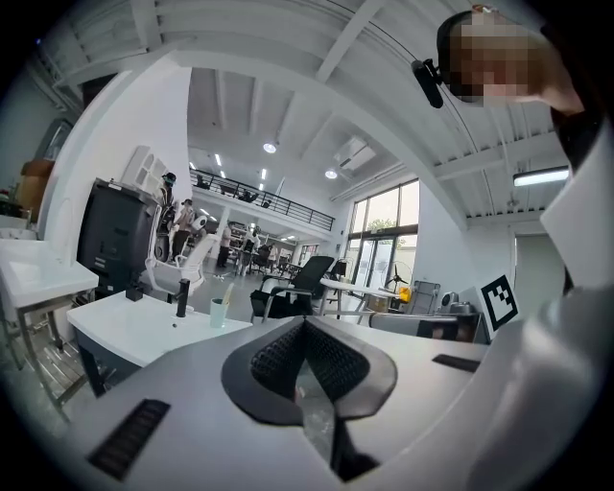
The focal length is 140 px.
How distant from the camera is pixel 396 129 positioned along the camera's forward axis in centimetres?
115.6

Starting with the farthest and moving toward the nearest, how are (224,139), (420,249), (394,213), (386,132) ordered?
(224,139)
(394,213)
(420,249)
(386,132)

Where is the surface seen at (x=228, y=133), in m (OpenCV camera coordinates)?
(-3.274, -4.861, 4.916)

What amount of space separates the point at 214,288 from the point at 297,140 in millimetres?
6013

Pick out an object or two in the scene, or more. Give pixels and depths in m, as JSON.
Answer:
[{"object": "tap", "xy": [181, 297], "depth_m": 0.493}]

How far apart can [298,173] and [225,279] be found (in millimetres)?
5926

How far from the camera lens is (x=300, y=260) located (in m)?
6.595

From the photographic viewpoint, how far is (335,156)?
499.6 cm

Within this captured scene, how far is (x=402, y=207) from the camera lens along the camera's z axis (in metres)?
4.183

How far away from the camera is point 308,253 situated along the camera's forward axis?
21.931 ft

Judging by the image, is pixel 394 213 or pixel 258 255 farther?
pixel 258 255

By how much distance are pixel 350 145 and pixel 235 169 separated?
5.596 metres

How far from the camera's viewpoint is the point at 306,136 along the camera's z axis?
4.930 meters

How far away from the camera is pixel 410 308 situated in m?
2.834

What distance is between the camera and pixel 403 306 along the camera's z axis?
9.853 feet

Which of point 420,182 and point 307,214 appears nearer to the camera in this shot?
point 420,182

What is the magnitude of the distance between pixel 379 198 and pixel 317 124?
3.672 meters

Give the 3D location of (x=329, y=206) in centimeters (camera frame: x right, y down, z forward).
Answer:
(126.3, -199.6, 714.7)
